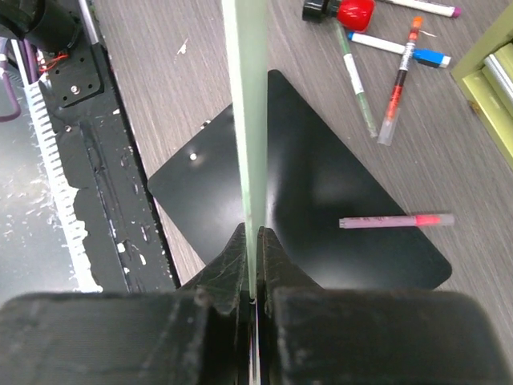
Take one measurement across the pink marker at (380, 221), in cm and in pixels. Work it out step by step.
True size ≈ 12.0 cm
Edges: (339, 223), (453, 219)
Apparent size = sqrt((453 - 339)^2 + (223 - 219)^2) = 114 px
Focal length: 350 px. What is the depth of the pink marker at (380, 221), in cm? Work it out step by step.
Distance from the camera = focal length * true size / apparent size = 350 * 12.0 / 114 = 36.8 cm
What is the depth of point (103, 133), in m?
0.459
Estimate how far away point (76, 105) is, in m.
0.467
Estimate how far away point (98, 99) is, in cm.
46.3
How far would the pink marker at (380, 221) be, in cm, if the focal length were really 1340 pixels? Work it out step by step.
Distance from the camera = focal length * true size / apparent size = 1340 * 12.0 / 114 = 141.1 cm
